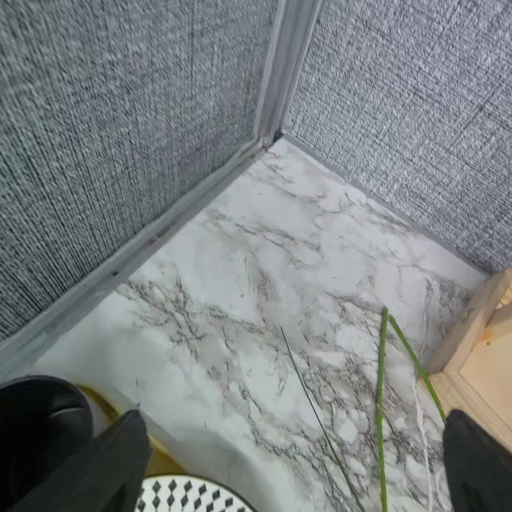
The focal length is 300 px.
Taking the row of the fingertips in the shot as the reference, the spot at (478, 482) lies below it.
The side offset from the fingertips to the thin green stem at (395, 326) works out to 14.3 cm to the right.
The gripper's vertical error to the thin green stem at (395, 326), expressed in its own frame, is 17.9 cm down.
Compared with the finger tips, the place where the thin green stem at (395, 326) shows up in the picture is higher.
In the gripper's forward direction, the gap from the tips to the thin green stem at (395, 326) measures 25.8 cm.
